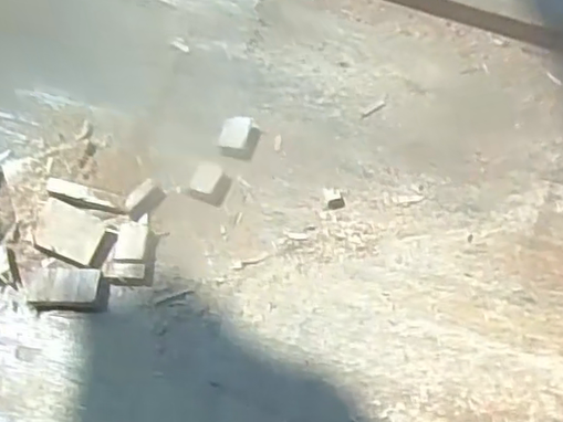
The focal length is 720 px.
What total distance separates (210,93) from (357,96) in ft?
0.252

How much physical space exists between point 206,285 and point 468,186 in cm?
13.7

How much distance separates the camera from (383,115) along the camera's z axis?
369 millimetres

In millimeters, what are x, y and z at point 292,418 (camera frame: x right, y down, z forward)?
(5, 90, 314)

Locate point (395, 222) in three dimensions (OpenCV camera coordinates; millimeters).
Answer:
(55, 6, 347)

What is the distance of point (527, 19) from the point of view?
1.282 ft

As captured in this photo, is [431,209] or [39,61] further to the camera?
[39,61]

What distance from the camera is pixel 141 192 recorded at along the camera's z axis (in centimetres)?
35.4

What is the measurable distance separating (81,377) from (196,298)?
6.2 cm

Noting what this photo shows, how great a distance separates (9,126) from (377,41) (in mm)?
202

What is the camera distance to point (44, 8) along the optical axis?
404 millimetres

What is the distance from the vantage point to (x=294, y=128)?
1.211 feet

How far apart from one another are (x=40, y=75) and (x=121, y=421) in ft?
0.628

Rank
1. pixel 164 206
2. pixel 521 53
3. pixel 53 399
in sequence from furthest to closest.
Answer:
pixel 521 53 → pixel 164 206 → pixel 53 399

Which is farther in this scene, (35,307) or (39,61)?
(39,61)

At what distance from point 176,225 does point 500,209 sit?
15.8 cm

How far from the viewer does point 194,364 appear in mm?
326

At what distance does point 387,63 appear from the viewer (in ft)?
1.256

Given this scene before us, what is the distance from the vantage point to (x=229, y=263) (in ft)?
1.130

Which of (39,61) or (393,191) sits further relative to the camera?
(39,61)

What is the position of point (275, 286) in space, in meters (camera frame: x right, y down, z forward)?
(-0.003, 0.036, 0.338)

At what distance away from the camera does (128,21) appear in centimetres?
40.5

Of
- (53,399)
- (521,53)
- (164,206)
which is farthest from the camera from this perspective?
(521,53)
